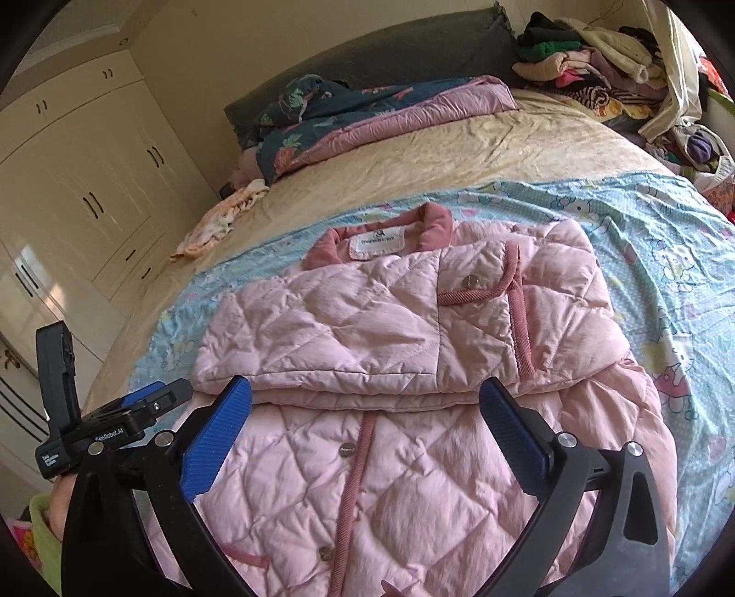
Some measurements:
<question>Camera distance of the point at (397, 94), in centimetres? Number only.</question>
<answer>101.5</answer>
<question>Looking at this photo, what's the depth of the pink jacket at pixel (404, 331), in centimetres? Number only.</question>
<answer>24.2</answer>
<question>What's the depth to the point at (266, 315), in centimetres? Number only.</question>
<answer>32.9</answer>
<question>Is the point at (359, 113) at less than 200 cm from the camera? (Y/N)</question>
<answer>Y</answer>
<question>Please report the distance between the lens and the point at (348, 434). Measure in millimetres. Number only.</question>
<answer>230</answer>
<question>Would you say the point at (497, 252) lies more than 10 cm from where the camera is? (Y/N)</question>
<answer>Y</answer>
